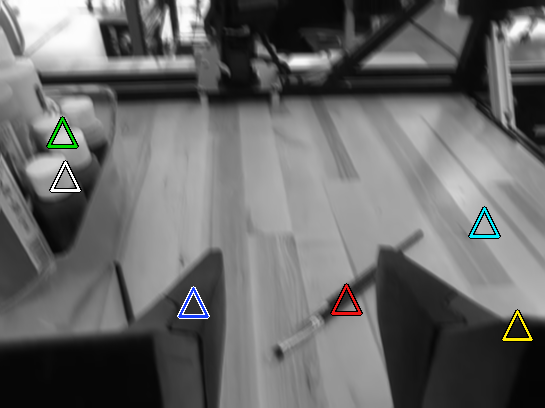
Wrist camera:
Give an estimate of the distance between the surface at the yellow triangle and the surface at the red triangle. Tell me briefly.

I get 25.9 cm.

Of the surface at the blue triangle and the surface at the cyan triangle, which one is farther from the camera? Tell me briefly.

The surface at the cyan triangle is further.

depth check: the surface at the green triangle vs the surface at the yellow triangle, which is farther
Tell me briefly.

The surface at the green triangle is the more distant one.

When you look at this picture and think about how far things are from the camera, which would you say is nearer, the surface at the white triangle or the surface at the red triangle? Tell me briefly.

Pretty sure it's the surface at the white triangle.

